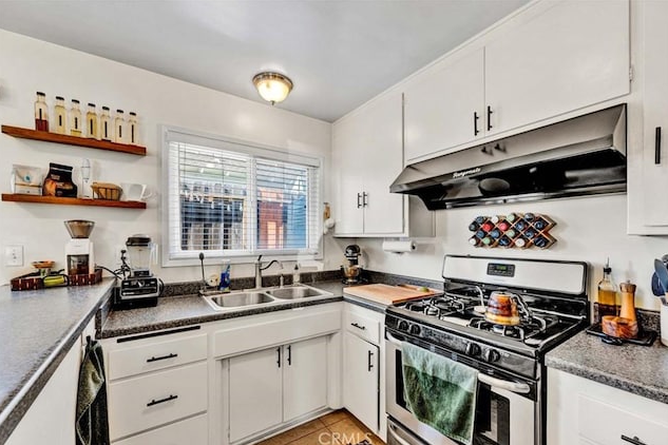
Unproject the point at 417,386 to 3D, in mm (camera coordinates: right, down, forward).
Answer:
(430, 847, 1524)

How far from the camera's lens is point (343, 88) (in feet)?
7.57

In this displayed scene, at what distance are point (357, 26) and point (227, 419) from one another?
7.94 ft

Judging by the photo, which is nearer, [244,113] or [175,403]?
[175,403]

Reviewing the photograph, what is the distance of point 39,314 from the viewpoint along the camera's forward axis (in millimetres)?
1076

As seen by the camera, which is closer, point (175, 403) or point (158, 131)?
point (175, 403)

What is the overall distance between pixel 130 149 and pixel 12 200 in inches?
26.0

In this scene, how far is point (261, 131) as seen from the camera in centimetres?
260

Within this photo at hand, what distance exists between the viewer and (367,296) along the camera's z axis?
203cm

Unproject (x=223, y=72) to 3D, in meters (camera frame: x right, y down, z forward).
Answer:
(-0.78, -1.06, 2.10)

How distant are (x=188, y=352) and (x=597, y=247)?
221cm

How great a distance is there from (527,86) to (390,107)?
3.21ft

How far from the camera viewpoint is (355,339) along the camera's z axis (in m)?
2.11

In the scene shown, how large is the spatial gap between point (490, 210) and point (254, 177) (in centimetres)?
186

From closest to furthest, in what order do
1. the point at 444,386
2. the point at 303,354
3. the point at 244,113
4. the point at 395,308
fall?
the point at 444,386
the point at 395,308
the point at 303,354
the point at 244,113

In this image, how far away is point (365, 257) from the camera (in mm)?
2954

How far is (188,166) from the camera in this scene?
2292 millimetres

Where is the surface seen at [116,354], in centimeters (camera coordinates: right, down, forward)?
(-107, 65, 145)

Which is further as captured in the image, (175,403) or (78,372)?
(175,403)

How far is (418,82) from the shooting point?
6.82 ft

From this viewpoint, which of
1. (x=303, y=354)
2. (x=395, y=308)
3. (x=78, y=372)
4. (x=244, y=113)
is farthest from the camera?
(x=244, y=113)

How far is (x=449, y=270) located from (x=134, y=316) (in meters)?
1.98

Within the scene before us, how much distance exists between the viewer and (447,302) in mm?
1847
